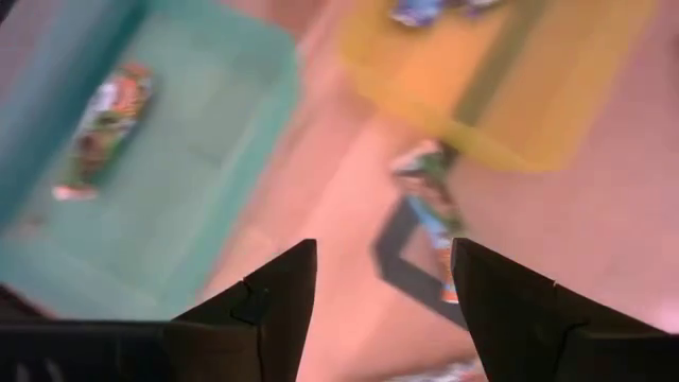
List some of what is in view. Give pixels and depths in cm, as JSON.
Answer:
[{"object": "yellow tray", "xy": [499, 117], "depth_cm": 28.9}]

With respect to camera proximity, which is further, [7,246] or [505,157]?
[7,246]

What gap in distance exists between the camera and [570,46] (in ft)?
0.971

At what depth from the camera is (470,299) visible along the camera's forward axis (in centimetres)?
8.9

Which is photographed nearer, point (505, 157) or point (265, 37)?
point (505, 157)

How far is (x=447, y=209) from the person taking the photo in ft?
0.929

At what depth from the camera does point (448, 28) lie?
29.8cm

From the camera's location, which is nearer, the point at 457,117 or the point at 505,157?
the point at 505,157

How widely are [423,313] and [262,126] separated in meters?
0.205

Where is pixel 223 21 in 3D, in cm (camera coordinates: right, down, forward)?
(-10.5, -15.3, 30.0)

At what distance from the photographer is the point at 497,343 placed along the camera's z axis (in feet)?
0.253

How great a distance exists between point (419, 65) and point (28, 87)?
33.3 centimetres

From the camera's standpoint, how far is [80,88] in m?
0.297

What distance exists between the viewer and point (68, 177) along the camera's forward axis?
288mm

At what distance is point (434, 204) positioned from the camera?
11.18 inches

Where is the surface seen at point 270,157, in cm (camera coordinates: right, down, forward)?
(-6.2, -3.2, 29.1)

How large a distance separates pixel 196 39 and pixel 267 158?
12.7 centimetres

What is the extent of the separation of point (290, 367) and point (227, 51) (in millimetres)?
291
